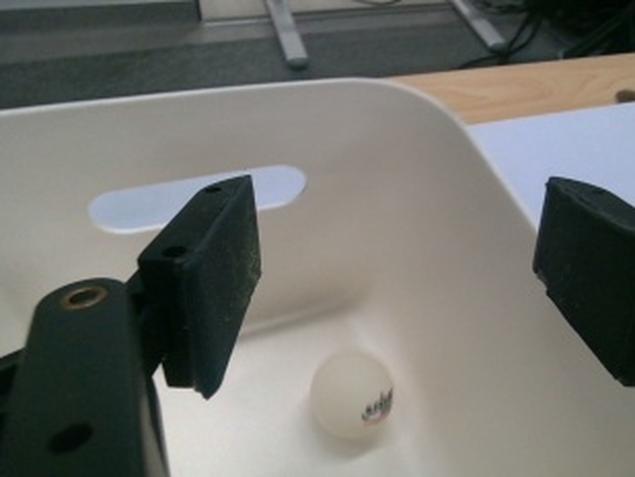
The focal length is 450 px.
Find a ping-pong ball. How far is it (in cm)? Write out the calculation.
Location: (352, 385)
Edge pixels: (351, 352), (351, 436)
Apparent size = 436 - 352 = 84 px
True size ~ 4.2 cm
Distance = focal length * true size / apparent size = 450 * 4.2 / 84 = 22.5 cm
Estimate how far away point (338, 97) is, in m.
0.16
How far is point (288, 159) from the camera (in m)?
0.17
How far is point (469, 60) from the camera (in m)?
1.67
